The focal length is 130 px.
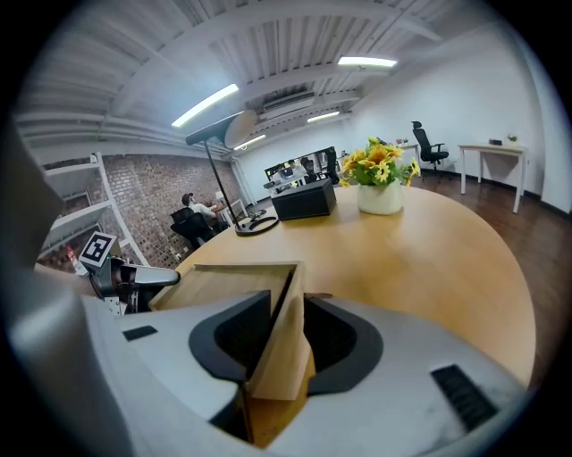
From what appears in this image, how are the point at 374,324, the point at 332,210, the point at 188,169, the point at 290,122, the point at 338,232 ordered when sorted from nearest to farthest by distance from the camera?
the point at 374,324
the point at 338,232
the point at 332,210
the point at 188,169
the point at 290,122

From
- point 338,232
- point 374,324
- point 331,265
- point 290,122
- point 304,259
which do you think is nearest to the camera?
point 374,324

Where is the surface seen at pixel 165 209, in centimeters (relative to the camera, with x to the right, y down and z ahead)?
(-244.6, -33.9, 217.6)

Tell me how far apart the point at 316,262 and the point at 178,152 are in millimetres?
4238

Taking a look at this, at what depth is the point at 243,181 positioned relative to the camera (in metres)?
5.630

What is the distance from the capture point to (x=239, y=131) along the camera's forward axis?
0.397 metres

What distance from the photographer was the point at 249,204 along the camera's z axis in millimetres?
5911

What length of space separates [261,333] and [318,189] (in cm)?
39.2

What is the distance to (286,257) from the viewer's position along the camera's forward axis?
307 mm

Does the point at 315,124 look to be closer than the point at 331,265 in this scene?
No

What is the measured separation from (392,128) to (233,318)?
197.78 inches

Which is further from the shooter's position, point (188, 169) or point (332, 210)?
point (188, 169)

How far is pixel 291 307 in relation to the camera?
0.327ft

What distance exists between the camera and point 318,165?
510.8 centimetres

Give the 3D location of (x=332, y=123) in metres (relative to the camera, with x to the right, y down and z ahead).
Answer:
(1.921, -4.374, 4.779)

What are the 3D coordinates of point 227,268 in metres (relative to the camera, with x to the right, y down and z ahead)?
(-0.091, 0.065, 0.191)

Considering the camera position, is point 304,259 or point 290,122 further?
point 290,122

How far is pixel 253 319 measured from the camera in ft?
0.266

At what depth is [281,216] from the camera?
52.8 centimetres

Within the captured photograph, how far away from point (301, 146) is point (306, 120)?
1114 mm

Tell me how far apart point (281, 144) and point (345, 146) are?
2729 millimetres

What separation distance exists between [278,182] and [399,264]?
2993mm

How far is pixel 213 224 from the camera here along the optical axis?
253.5cm
